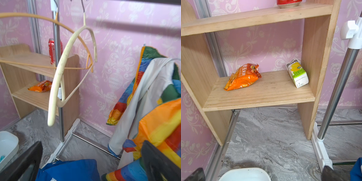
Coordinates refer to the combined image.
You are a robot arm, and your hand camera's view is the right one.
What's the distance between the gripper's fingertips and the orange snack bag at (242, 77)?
Looks like 366 millimetres.

